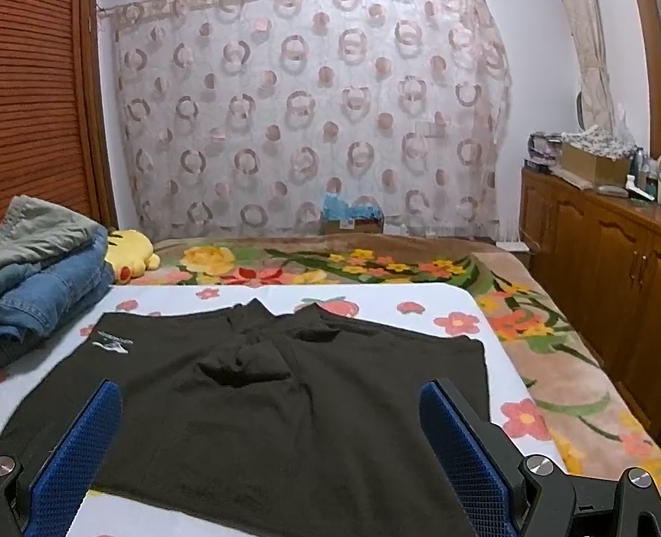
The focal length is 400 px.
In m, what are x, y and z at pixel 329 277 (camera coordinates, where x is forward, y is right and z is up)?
(1.305, -0.002, -0.030)

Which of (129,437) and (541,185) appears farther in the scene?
(541,185)

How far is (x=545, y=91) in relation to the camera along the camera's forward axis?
77.32 inches

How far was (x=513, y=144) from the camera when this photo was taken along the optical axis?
82.13 inches

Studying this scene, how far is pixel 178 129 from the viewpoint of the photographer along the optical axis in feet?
7.049

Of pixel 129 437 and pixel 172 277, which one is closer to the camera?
pixel 129 437

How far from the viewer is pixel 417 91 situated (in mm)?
2022

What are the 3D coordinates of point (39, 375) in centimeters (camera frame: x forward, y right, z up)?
(35.5, -32.0, -12.1)

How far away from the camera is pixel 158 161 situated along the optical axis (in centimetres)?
222.2

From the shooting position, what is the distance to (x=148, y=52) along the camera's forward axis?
1.977 m

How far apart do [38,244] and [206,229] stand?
1.999 m

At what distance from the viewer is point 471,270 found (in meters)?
1.337

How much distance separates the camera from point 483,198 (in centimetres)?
216.3

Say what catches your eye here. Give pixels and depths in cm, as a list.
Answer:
- yellow plush toy [134, 248]: 127.1 cm
- floral blanket [338, 264]: 140.5 cm

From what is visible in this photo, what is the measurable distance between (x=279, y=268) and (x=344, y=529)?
1198 millimetres

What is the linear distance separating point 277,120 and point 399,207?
2.715ft

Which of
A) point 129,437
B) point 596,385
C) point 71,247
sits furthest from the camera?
point 596,385

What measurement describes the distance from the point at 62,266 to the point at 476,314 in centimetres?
52.6
